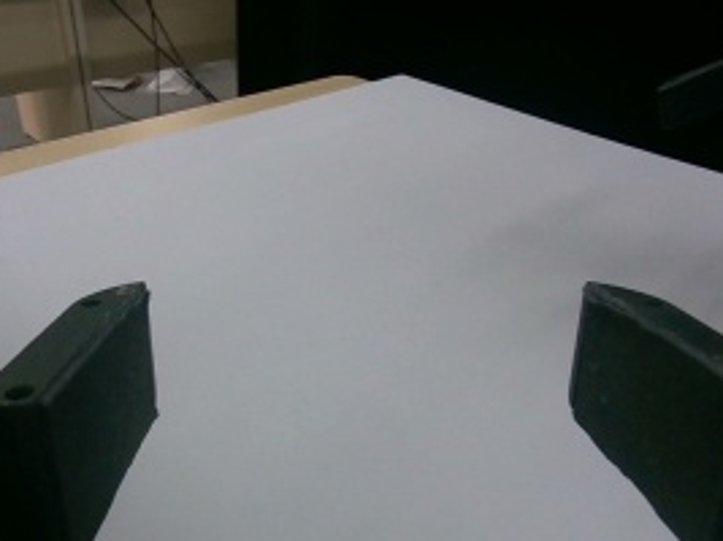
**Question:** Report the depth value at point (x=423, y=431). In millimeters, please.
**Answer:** 273 mm

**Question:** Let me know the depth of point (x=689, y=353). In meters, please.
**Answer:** 0.078 m

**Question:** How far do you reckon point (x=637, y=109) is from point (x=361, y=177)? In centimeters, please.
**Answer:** 69.4 cm

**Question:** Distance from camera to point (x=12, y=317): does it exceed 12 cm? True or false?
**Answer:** true

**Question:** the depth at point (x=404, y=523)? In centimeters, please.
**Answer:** 23.3 cm

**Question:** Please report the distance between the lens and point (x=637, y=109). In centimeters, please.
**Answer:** 98.8 cm

